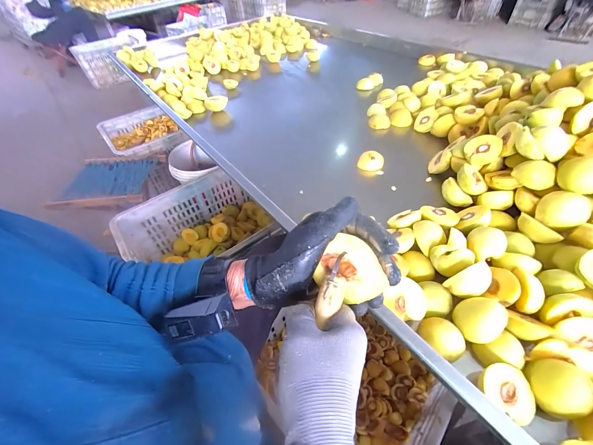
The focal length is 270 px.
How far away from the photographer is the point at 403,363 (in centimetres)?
60.4

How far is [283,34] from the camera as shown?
150.1 centimetres

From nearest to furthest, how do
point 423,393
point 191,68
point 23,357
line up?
point 23,357 → point 423,393 → point 191,68

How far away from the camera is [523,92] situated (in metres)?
0.702

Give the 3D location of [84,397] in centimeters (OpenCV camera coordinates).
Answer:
(-14.4, 11.9, 18.2)

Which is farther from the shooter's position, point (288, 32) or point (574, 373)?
point (288, 32)

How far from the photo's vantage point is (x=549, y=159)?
49.0 centimetres

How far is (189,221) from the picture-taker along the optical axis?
0.974 m

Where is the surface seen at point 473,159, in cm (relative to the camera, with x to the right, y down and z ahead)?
(37.2, -13.2, 56.5)

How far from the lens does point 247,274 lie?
0.278m

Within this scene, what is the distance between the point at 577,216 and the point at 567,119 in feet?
0.728

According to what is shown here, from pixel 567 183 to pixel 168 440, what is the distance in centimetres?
66.1

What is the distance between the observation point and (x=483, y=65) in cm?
102.0

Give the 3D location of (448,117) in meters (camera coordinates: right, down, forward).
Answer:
(0.408, -0.282, 0.724)

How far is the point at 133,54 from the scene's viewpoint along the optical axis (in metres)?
1.373

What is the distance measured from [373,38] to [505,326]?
145.0 centimetres

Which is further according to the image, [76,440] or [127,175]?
[127,175]

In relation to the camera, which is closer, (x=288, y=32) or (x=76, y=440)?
(x=76, y=440)

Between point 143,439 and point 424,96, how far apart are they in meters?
1.003

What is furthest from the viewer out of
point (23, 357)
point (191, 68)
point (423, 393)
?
point (191, 68)

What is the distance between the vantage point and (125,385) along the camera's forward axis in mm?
211

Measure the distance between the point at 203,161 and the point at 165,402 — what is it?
1.033 meters

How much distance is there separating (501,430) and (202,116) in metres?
1.056
